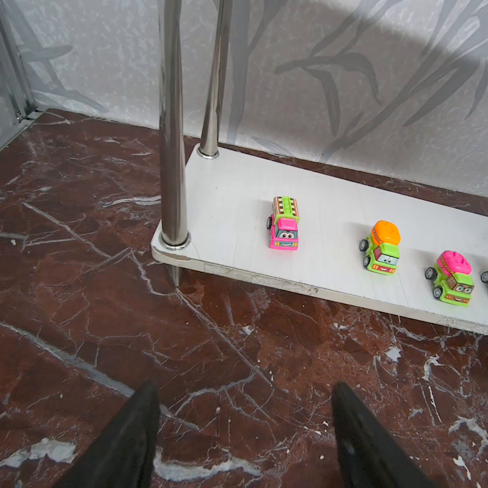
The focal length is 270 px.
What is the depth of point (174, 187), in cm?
22.5
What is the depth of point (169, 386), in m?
0.251
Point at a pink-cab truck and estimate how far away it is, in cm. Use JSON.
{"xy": [284, 219], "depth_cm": 28.2}
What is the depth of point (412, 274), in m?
0.313
